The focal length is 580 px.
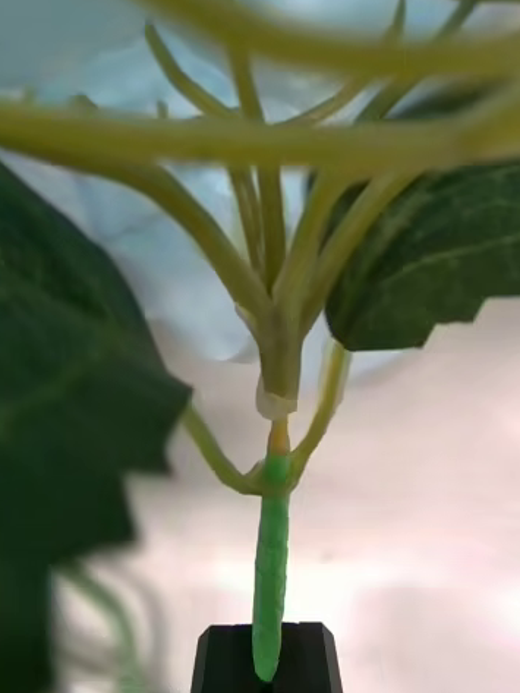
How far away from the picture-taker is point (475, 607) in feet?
0.397

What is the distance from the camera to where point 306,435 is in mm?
123

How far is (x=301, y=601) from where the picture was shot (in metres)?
0.131

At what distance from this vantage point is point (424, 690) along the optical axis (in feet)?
0.419

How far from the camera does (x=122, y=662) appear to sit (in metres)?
0.147

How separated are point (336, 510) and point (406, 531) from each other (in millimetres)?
15

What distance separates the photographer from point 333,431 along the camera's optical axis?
0.122m

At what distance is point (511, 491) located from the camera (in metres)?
0.115

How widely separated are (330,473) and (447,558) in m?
0.030

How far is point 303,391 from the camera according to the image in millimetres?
120

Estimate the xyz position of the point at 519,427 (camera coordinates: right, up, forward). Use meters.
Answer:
(0.051, -0.016, 0.112)

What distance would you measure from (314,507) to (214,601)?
36mm

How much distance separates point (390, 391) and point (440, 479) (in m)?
0.021

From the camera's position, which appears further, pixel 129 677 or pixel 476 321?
pixel 129 677

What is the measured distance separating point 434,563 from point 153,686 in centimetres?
8.1

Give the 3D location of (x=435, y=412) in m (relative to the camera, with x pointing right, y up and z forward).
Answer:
(0.035, -0.013, 0.116)

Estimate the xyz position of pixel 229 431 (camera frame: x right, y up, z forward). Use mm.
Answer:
(-7, -19, 127)

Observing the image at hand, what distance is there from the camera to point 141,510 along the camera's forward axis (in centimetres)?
13.7

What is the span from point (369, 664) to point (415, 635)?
1.3 cm

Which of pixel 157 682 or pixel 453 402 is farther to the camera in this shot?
pixel 157 682
